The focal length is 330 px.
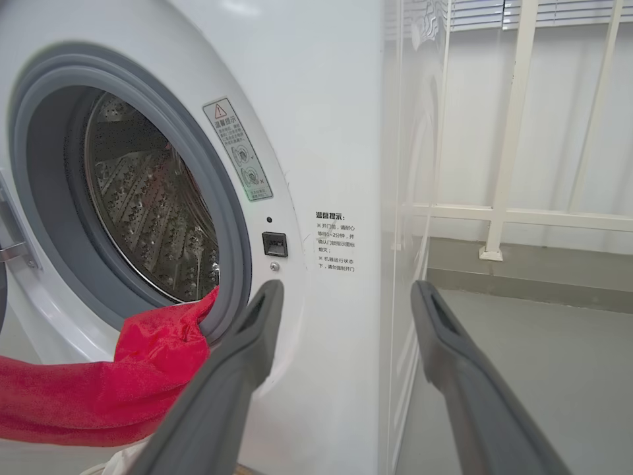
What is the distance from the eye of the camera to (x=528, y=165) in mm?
973

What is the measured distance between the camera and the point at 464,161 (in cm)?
101.2

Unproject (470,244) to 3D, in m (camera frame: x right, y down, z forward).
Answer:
(0.560, 0.026, 1.149)

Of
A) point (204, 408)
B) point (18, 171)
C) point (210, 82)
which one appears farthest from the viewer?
point (18, 171)

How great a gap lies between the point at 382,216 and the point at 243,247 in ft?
0.479

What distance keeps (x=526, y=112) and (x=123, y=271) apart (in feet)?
3.609

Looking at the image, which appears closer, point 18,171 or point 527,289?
point 18,171

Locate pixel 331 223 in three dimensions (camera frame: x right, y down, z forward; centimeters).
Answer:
(1.1, -1.0, 24.6)

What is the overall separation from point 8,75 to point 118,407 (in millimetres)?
364

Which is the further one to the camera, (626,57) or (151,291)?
(626,57)

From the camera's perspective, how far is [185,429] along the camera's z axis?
0.062m

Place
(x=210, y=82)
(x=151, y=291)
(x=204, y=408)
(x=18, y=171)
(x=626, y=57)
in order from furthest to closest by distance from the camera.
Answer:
1. (x=626, y=57)
2. (x=151, y=291)
3. (x=18, y=171)
4. (x=210, y=82)
5. (x=204, y=408)

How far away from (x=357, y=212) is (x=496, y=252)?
0.976m

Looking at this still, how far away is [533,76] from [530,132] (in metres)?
0.157

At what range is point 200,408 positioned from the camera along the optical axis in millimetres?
66

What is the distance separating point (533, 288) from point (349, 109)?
3.278 feet

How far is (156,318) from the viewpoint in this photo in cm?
43.6

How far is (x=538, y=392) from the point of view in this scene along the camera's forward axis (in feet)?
2.143

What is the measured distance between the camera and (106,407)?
27.8cm

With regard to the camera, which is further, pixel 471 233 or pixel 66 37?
pixel 471 233

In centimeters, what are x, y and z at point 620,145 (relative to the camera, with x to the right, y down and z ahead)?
(88.1, -26.8, 85.8)

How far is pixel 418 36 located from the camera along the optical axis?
259 mm

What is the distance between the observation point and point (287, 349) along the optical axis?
32.3 cm
